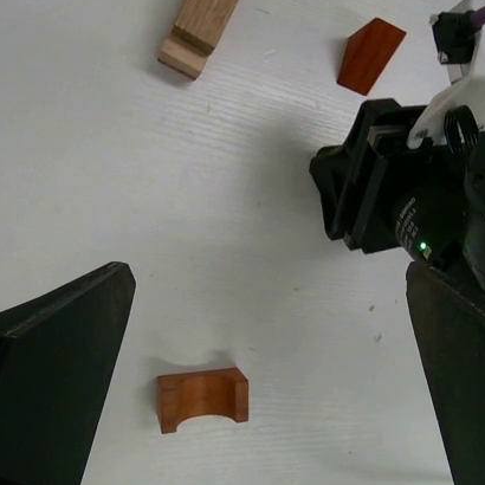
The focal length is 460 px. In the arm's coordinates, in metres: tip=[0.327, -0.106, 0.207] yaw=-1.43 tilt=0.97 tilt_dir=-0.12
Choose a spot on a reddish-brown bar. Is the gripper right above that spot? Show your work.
Reddish-brown bar: at (370, 55)
Spot straight below the gripper: (182, 252)
Error right in the picture ≈ 0.142 m
Error up in the picture ≈ 0.153 m
Picture right, in the arm's axes = (cos(yaw), sin(yaw)) = (cos(-1.43), sin(-1.43)) = (0.140, -0.990)
Picture up, in the arm's axes = (-sin(yaw), cos(yaw)) = (0.990, 0.140)
Move = error right × picture right + error up × picture up = 0.142 × (0.140, -0.990) + 0.153 × (0.990, 0.140) = (0.171, -0.119) m
New position = tip + move = (0.327, -0.106) + (0.171, -0.119) = (0.498, -0.225) m
Distance to move = √(0.171² + (-0.119)²) = 0.208 m
Lined up (within 0.02 m)? 0.208 ≥ 0.02, so no
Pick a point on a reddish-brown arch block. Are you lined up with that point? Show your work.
Reddish-brown arch block: at (202, 398)
Spot straight below the gripper: (182, 252)
Error right in the picture ≈ 0.013 m
Error up in the picture ≈ -0.102 m
Picture right, in the arm's axes = (cos(yaw), sin(yaw)) = (cos(-1.43), sin(-1.43)) = (0.140, -0.990)
Picture up, in the arm's axes = (-sin(yaw), cos(yaw)) = (0.990, 0.140)
Move = error right × picture right + error up × picture up = 0.013 × (0.140, -0.990) + (-0.102) × (0.990, 0.140) = (-0.099, -0.027) m
New position = tip + move = (0.327, -0.106) + (-0.099, -0.027) = (0.228, -0.133) m
Distance to move = √((-0.099)² + (-0.027)²) = 0.103 m
Lined up (within 0.02 m)? 0.103 ≥ 0.02, so no
